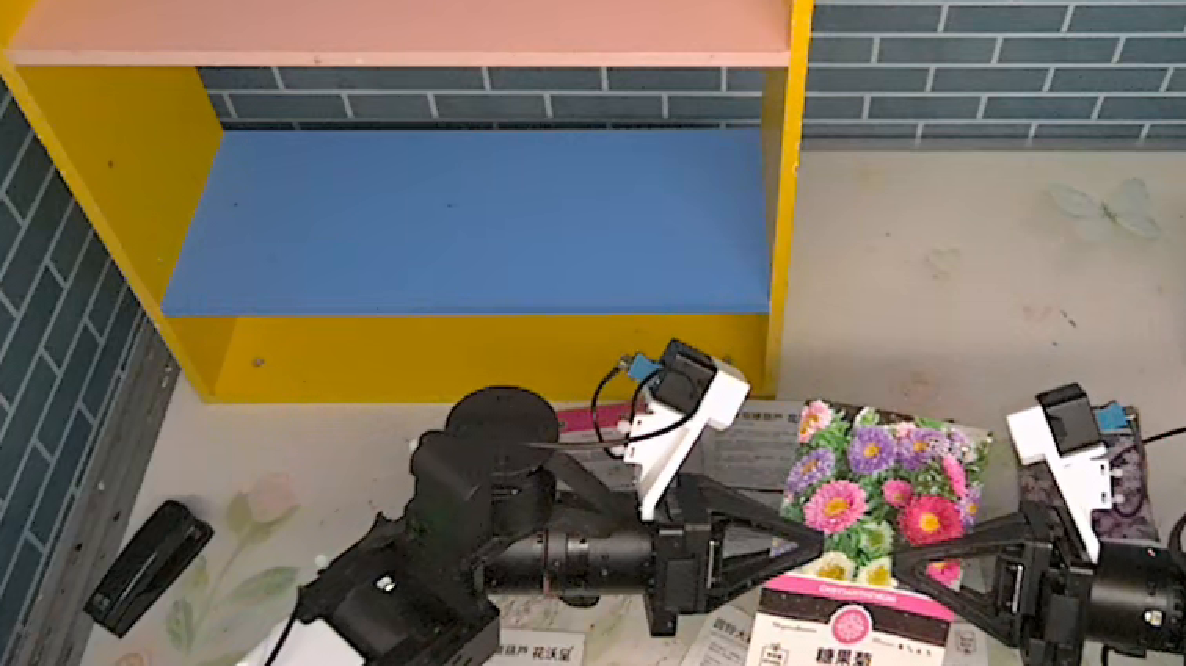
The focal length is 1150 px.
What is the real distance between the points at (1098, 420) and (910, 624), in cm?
16.1
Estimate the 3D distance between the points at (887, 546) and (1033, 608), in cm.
8.6
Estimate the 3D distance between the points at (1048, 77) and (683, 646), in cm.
68.7
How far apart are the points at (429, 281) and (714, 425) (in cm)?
38.5
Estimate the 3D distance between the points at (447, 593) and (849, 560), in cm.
22.7
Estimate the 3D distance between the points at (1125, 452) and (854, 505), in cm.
15.4
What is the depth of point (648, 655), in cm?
88.8
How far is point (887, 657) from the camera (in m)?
0.674
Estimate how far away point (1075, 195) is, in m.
1.207
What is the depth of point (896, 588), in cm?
67.1
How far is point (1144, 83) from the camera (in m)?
1.221
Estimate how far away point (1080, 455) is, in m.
0.636
